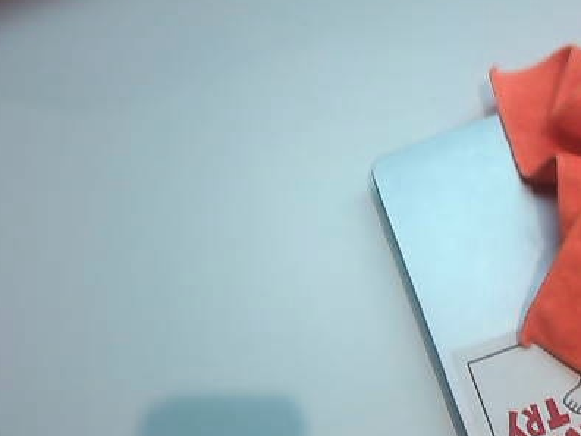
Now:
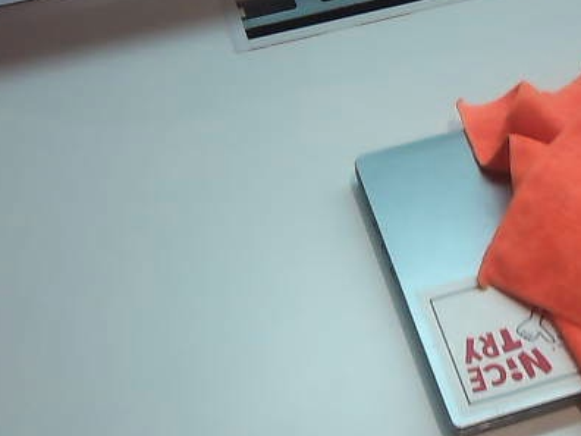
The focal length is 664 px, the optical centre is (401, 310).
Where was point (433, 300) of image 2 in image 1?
[471, 362]
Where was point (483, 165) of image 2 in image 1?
[524, 174]
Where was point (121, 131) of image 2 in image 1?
[93, 119]
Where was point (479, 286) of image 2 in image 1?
[521, 345]
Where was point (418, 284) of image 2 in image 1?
[453, 342]
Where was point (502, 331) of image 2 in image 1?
[548, 401]
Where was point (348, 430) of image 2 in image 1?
out of view
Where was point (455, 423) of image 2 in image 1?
out of view
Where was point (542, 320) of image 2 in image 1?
out of view
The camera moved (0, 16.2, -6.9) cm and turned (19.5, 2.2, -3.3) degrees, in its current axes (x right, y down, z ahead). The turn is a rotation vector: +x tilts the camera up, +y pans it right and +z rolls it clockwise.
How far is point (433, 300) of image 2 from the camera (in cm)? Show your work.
In image 1: (471, 362)
Lens distortion: small
Corrected for the turn = (471, 362) rotated by (-19.5, -2.2, 3.3) degrees = (440, 608)
Disparity in y = 608 − 300 = 308 px
Pixels from centre = 608 − 310 = 298 px
Depth = (focal length × move down − pixels from centre × move ahead) / disparity = (664 × 16.2 − 298 × (-6.9)) / 308 = (10756.8 − (-2056.2)) / 308 = 12813 / 308 = 41.6 cm
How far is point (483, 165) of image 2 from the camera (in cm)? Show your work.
In image 1: (524, 174)
Lens distortion: small
Corrected for the turn = (524, 174) rotated by (-19.5, -2.2, 3.3) degrees = (498, 409)
Disparity in y = 409 − 165 = 244 px
Pixels from centre = 409 − 310 = 99 px
Depth = (focal length × move down − pixels from centre × move ahead) / disparity = (664 × 16.2 − 99 × (-6.9)) / 244 = (10756.8 − (-683.1)) / 244 = 11439.9 / 244 = 46.9 cm
